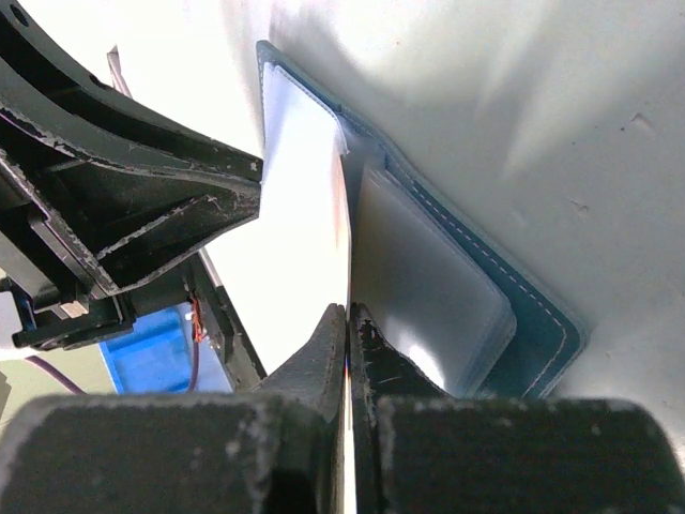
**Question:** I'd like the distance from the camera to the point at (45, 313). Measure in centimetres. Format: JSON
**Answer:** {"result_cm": 38.0}

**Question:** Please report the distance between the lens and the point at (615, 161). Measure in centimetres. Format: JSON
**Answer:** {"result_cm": 8.4}

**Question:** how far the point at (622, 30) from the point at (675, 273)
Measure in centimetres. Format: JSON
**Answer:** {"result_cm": 4.3}

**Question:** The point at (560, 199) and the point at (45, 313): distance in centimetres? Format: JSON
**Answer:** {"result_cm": 41.0}

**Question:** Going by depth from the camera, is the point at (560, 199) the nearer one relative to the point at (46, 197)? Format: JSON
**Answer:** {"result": true}

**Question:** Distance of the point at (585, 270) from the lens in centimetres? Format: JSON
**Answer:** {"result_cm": 9.6}

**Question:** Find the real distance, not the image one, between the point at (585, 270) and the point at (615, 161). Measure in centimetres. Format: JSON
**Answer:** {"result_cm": 2.4}

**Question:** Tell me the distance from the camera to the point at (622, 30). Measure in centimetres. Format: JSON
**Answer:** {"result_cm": 7.7}

